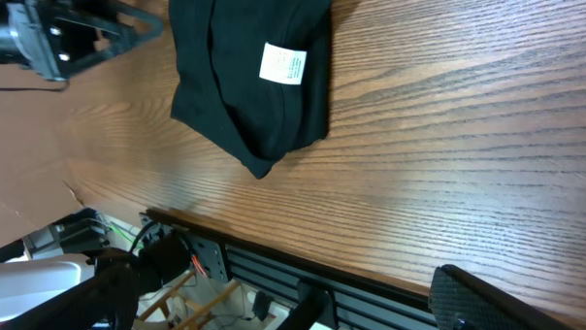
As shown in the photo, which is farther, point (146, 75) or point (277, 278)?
point (146, 75)

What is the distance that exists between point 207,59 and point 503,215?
1.001 ft

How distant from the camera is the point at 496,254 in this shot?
242 millimetres

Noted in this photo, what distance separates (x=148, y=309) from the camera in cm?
216.8

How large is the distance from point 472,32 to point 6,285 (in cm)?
47.9

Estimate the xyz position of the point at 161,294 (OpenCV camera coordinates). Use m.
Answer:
(-0.978, 0.963, 2.298)

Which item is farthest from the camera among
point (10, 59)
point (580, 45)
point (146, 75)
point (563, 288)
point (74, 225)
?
point (74, 225)

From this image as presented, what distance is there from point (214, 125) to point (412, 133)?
21.0cm

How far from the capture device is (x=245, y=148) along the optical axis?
1.025 feet

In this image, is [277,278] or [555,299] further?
[277,278]

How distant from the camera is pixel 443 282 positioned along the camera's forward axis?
0.296ft

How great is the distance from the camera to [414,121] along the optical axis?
246 mm

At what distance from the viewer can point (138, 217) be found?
65.2 centimetres

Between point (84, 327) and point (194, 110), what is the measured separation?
1.081 ft

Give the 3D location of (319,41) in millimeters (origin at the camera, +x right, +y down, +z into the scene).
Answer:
(22, -102, 259)

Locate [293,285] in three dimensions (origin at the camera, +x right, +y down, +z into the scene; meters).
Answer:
(0.000, 0.144, 0.376)

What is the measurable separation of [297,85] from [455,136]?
0.416 ft

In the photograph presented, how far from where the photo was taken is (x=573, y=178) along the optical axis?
0.653 feet

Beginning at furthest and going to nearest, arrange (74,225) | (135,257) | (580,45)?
1. (74,225)
2. (135,257)
3. (580,45)

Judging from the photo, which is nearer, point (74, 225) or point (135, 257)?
point (135, 257)

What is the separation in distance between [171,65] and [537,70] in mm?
384

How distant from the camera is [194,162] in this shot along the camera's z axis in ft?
1.480

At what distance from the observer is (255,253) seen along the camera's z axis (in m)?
0.404
